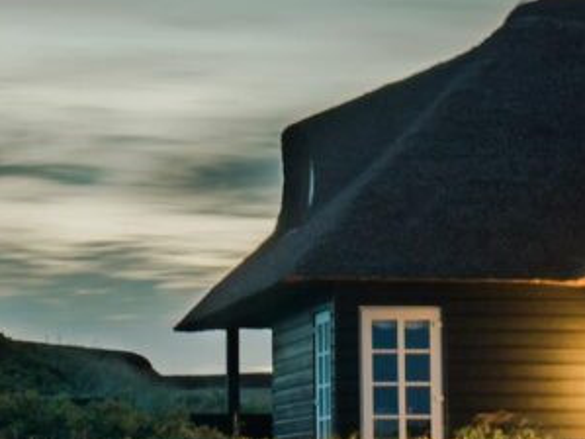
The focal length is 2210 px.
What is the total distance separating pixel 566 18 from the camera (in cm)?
3188

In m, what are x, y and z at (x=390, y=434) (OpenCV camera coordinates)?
(1.23, 2.70, 27.89)

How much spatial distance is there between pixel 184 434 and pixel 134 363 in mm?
44636

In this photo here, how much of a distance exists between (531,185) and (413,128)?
2106 mm

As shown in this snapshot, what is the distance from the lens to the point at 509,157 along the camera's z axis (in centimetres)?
2919

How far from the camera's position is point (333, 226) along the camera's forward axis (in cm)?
2789

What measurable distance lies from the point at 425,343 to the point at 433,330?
23 centimetres

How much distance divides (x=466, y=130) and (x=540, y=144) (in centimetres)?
101

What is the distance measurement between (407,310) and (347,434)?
173 cm

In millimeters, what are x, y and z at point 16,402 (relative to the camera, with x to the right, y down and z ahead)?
(-3807, 2525, 30603)

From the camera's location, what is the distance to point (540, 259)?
90.9ft

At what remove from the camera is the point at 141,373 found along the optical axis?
213 ft

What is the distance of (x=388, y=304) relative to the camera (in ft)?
91.6

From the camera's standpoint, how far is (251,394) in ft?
192

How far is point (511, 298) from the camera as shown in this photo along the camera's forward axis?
28110 millimetres

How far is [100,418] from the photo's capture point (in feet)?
95.3

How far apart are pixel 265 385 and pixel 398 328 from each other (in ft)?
118

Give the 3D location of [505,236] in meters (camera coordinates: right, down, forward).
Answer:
(2.69, 0.21, 27.90)
